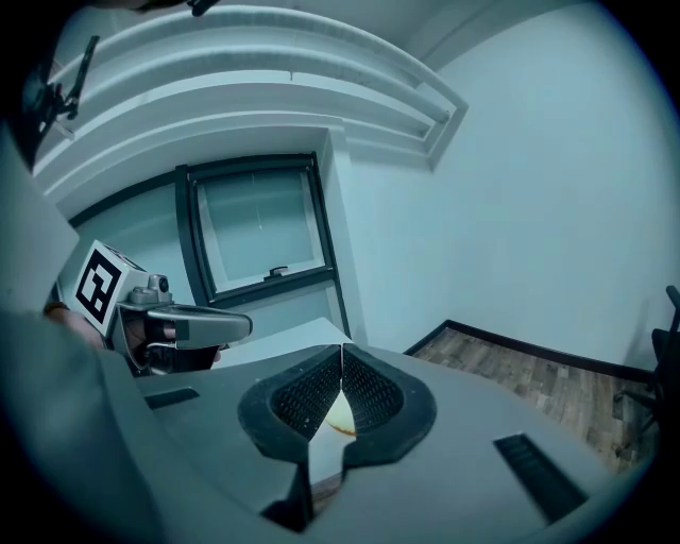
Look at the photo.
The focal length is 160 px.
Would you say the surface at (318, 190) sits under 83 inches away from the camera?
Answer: Yes
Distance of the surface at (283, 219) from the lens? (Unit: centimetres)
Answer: 104.9 centimetres
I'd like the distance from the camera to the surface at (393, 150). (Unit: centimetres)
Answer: 103.7 centimetres
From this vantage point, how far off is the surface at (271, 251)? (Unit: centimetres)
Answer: 103.8 centimetres
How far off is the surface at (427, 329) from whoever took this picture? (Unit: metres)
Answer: 1.317 metres
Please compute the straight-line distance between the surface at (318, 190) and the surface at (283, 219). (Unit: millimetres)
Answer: 320 millimetres
